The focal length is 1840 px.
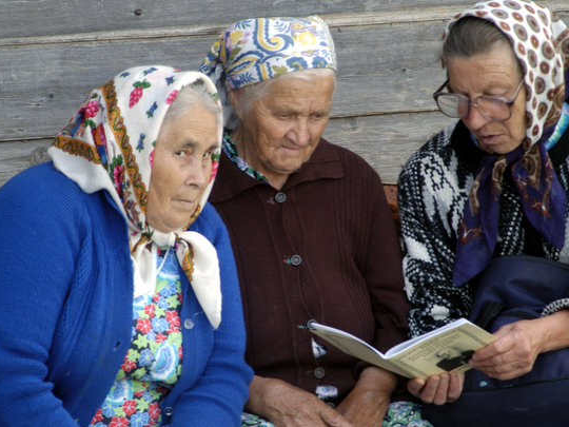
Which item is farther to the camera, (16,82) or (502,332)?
(16,82)

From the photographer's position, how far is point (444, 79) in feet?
24.2

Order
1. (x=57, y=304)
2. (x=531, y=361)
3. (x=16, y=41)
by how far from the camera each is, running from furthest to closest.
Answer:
(x=16, y=41)
(x=531, y=361)
(x=57, y=304)

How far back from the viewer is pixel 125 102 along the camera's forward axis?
482 cm

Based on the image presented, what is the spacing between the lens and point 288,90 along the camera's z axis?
5973mm

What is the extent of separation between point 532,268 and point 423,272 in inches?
21.4

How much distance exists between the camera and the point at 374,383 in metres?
5.98

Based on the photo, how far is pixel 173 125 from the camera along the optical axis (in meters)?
4.93

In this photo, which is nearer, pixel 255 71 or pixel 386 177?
pixel 255 71

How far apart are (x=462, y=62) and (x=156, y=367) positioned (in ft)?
4.67

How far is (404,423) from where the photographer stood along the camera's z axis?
19.4ft

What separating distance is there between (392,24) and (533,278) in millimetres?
1828

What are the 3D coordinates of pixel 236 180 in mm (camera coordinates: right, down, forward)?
(-162, -110, 6196)

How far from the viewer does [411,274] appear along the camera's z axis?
6.23 meters

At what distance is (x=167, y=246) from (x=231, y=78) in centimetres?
111

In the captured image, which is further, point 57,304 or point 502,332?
point 502,332

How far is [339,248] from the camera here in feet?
20.5

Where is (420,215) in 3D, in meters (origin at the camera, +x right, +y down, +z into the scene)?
(0.46, 0.01, 6.25)

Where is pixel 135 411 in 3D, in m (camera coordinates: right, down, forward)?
(-0.41, 0.55, 5.10)

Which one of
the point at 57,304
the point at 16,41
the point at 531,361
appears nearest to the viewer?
the point at 57,304

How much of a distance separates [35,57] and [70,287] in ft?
7.32

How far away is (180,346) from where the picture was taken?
17.0 feet

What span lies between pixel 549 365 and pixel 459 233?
73cm
